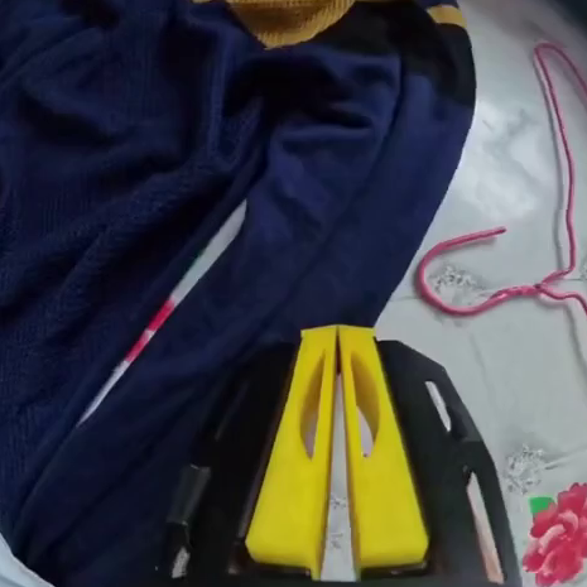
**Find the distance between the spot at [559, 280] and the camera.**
Around 19.3 centimetres.

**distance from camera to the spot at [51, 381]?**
17.3 centimetres, roughly.

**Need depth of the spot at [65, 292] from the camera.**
I'd say 18.2 centimetres.

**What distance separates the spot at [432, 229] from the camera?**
Estimated at 19.7 centimetres.

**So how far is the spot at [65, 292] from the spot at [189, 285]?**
About 7.6 centimetres, straight-line.

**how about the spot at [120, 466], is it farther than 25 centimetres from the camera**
No.

